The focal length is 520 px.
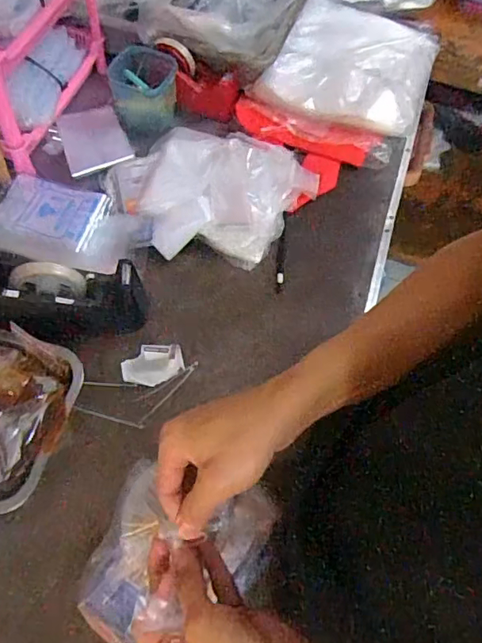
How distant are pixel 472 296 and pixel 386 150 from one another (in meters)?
0.482

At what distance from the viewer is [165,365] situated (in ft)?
2.228

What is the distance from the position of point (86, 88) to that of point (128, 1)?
17.8cm

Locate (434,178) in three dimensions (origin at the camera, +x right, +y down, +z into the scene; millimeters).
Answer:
(647, -491, 1729)

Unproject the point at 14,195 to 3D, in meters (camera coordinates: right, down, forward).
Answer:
(-0.342, -0.195, 0.769)

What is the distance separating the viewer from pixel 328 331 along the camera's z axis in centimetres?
74.4

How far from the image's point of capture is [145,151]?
0.833 metres

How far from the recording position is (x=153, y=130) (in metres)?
0.843

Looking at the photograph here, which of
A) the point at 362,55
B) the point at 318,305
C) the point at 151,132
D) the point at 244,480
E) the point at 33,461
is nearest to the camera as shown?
the point at 244,480

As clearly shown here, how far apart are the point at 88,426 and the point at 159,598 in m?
0.263

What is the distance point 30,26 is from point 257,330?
568 mm

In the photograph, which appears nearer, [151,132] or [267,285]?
[267,285]

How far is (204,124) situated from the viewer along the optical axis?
2.849 feet

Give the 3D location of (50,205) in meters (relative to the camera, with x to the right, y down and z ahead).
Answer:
(-0.286, -0.178, 0.767)

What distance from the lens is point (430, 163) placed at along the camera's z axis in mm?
1709

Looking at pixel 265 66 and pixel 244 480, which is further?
pixel 265 66

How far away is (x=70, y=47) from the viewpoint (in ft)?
2.823

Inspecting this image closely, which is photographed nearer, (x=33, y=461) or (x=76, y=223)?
(x=33, y=461)

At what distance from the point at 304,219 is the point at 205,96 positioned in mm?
284

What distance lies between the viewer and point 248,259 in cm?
76.4

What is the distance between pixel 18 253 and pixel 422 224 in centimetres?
138.5

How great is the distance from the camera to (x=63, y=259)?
0.739 metres

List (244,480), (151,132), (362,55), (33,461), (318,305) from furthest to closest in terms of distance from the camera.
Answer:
(362,55) > (151,132) > (318,305) > (33,461) > (244,480)
